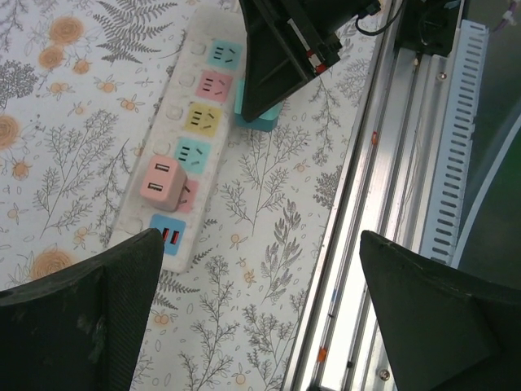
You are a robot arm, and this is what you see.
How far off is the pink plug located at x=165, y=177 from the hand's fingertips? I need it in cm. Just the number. 15.1
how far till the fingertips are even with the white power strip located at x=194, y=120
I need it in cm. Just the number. 19.6
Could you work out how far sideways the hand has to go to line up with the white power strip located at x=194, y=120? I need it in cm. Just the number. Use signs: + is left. 7.1
